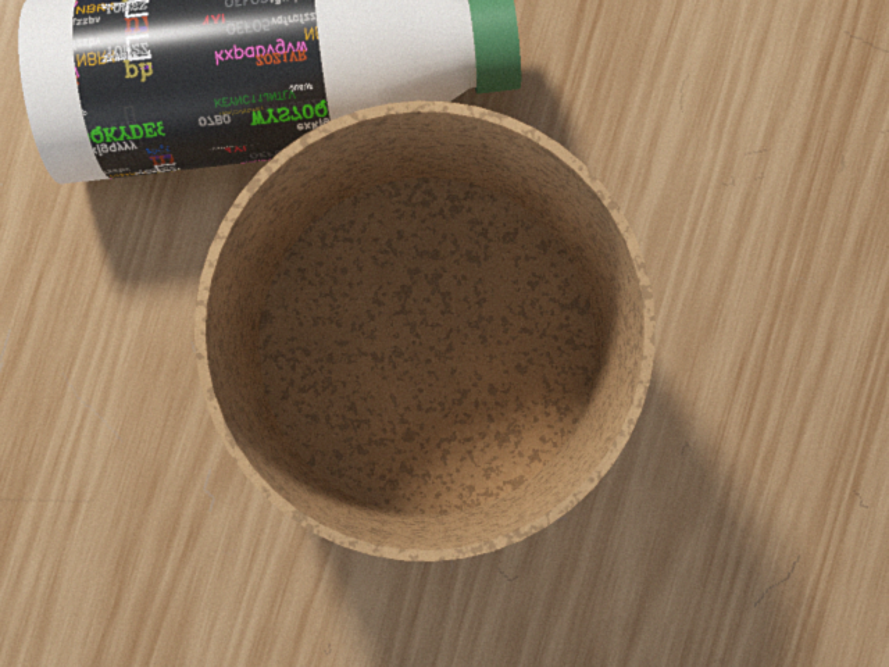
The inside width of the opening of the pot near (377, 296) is 10.9 centimeters.
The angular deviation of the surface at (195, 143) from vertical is 31 deg.
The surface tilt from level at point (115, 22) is 23 deg.
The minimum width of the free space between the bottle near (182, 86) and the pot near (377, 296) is 0.4 centimeters.
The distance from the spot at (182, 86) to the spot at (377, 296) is 9.1 centimeters.
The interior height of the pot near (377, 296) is 9.0 centimeters.
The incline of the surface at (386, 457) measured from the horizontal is 0 deg.
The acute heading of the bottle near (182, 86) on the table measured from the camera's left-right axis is 7 deg.
